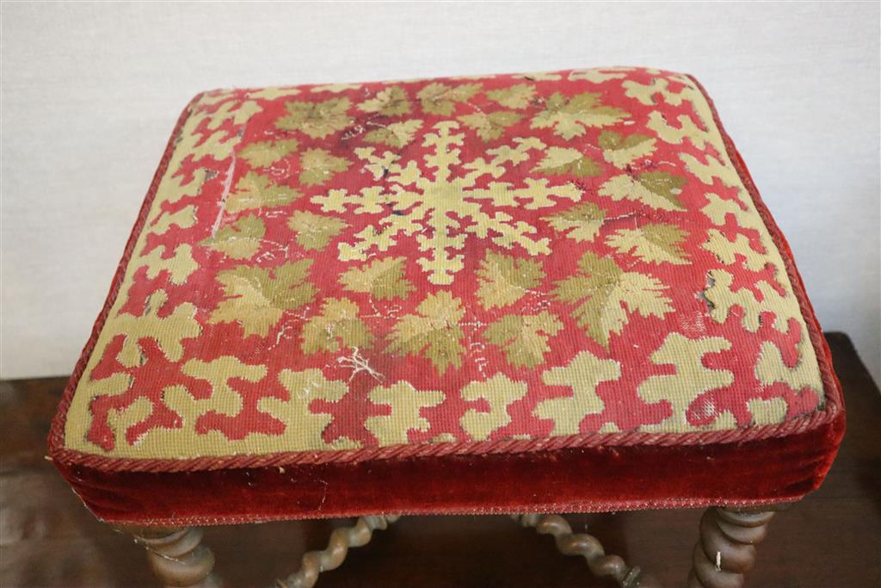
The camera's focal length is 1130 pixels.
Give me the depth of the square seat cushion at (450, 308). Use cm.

Approximately 70.1 centimetres.

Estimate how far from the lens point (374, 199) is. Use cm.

The depth is 78.6 centimetres.

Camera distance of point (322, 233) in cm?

75.9 centimetres.

